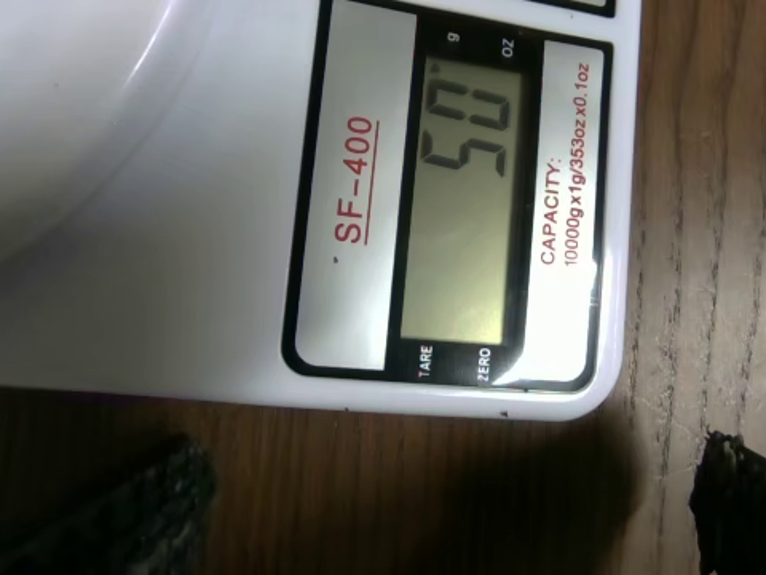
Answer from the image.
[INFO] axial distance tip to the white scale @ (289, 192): 0.017 m
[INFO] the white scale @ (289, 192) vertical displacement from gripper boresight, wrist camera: up: 0.048 m
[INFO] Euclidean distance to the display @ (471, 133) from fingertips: 0.063 m
